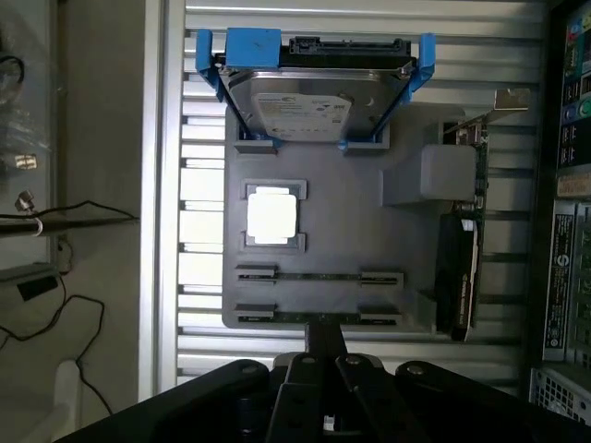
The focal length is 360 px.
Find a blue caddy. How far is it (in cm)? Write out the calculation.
Position in the image: (309, 96)
Edge pixels: (212, 86), (412, 92)
Size in the image = sqrt((412 - 212)**2 + (92 - 86)**2) = 200 px
Physical size ~ 11.0 cm
Depth = focal length * physical size / size in the image = 360 * 11.0 / 200 = 19.8 cm
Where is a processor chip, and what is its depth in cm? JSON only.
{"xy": [273, 217], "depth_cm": 31.6}
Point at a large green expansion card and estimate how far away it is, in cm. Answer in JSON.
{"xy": [459, 268], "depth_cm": 25.8}
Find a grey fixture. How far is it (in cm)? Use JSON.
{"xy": [323, 208], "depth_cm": 32.8}
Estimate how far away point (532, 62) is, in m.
0.33
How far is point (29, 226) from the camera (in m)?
0.41
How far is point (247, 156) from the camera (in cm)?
32.9
